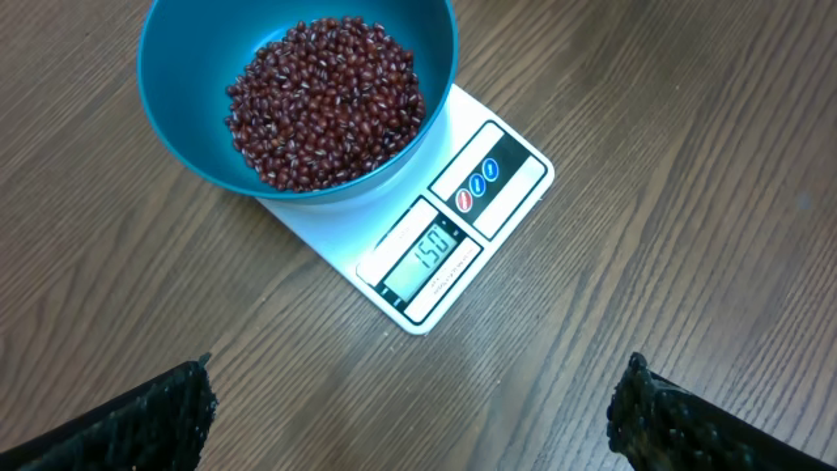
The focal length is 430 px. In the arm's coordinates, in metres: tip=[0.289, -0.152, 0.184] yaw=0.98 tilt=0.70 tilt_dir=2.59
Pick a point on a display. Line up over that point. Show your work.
Display: pixel (423, 259)
Spot straight below the gripper: (426, 358)
Offset right in the picture ~ -0.003 m
Offset up in the picture ~ 0.063 m
Picture right, in the arm's axes = (cos(yaw), sin(yaw)) = (cos(0.98), sin(0.98)) = (0.557, 0.830)
Picture up, in the arm's axes = (-sin(yaw), cos(yaw)) = (-0.830, 0.557)
Move = offset right * picture right + offset up * picture up = -0.003 * (0.557, 0.830) + 0.063 * (-0.830, 0.557) = (-0.054, 0.033) m
New position = tip + move = (0.289, -0.152) + (-0.054, 0.033) = (0.235, -0.119) m
Length of the move = sqrt((-0.054)**2 + 0.033**2) = 0.063 m
Lined up to begin with (within 0.02 m)? 0.063 >= 0.02, so no
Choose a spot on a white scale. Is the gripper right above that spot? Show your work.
White scale: pixel (408, 237)
Spot straight below the gripper: (426, 358)
Offset right in the picture ~ -0.012 m
Offset up in the picture ~ 0.077 m
Picture right, in the arm's axes = (cos(yaw), sin(yaw)) = (cos(0.98), sin(0.98)) = (0.557, 0.830)
Picture up, in the arm's axes = (-sin(yaw), cos(yaw)) = (-0.830, 0.557)
Move = offset right * picture right + offset up * picture up = -0.012 * (0.557, 0.830) + 0.077 * (-0.830, 0.557) = (-0.071, 0.033) m
New position = tip + move = (0.289, -0.152) + (-0.071, 0.033) = (0.218, -0.119) m
Length of the move = sqrt((-0.071)**2 + 0.033**2) = 0.078 m
Lined up (within 0.02 m)? 0.078 >= 0.02, so no
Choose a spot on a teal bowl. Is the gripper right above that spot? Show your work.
Teal bowl: pixel (204, 34)
Spot straight below the gripper: (426, 358)
Offset right in the picture ~ -0.135 m
Offset up in the picture ~ 0.189 m
Picture right, in the arm's axes = (cos(yaw), sin(yaw)) = (cos(0.98), sin(0.98)) = (0.557, 0.830)
Picture up, in the arm's axes = (-sin(yaw), cos(yaw)) = (-0.830, 0.557)
Move = offset right * picture right + offset up * picture up = -0.135 * (0.557, 0.830) + 0.189 * (-0.830, 0.557) = (-0.232, -0.007) m
New position = tip + move = (0.289, -0.152) + (-0.232, -0.007) = (0.057, -0.159) m
Length of the move = sqrt((-0.232)**2 + (-0.007)**2) = 0.232 m
Lined up (within 0.02 m)? 0.232 >= 0.02, so no
